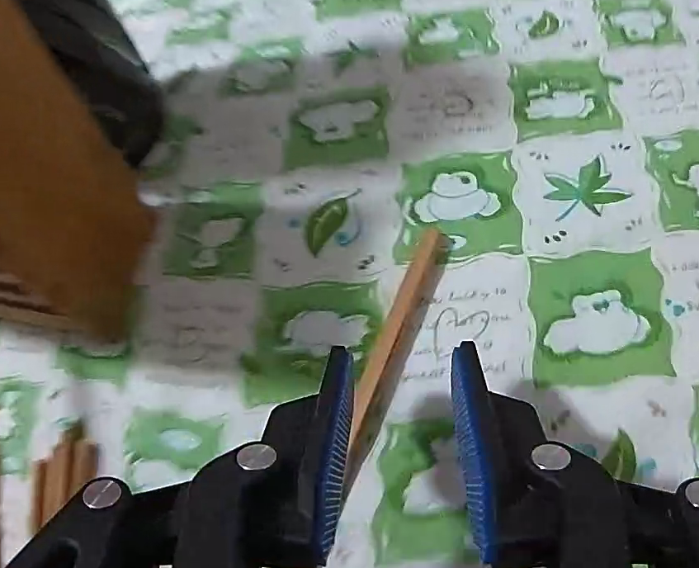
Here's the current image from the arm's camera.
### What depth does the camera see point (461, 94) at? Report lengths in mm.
194 mm

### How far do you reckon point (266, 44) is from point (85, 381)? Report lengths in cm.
18.5 cm

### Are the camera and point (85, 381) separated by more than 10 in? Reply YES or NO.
NO

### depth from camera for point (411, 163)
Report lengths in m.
0.185 m

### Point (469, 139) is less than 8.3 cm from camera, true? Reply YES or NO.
NO

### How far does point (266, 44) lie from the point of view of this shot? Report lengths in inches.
9.5 in

